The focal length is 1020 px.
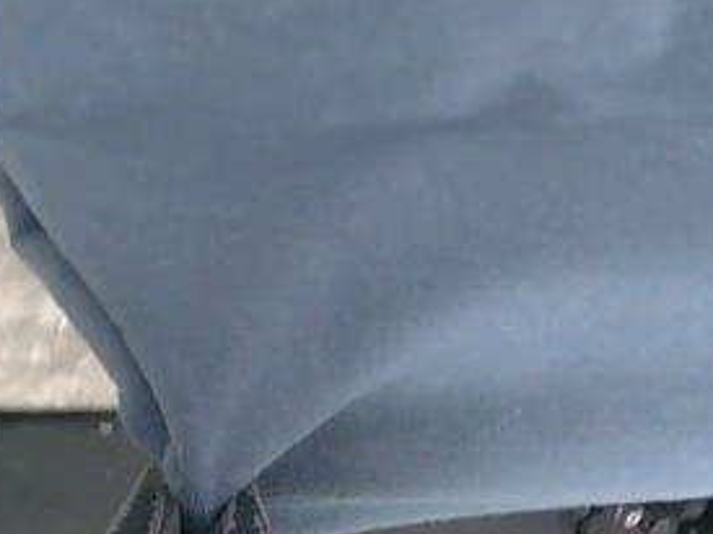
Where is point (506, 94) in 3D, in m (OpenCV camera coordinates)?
(0.037, -0.043, 0.270)

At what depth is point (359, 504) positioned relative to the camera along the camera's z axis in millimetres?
159

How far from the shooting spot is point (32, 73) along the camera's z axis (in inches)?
8.99

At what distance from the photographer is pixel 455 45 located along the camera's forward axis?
27.3 centimetres

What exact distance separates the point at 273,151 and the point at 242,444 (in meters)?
0.108

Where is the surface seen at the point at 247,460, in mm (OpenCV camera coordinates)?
(-15, 27, 138)

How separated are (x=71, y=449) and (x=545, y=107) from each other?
0.183 m

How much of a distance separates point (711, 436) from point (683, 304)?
0.093 feet

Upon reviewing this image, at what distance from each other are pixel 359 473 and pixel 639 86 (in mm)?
172

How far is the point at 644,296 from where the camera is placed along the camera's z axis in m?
0.202

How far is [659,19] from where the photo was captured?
0.314 meters

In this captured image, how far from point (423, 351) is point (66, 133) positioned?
10.3cm

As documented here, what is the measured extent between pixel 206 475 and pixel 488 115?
15.5 centimetres

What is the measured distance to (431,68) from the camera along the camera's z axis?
0.265 metres

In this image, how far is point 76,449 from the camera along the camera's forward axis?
32.8cm

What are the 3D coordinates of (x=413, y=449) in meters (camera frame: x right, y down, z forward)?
(0.009, 0.030, 0.165)

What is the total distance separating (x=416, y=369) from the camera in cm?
16.6

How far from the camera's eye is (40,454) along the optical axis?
12.68 inches
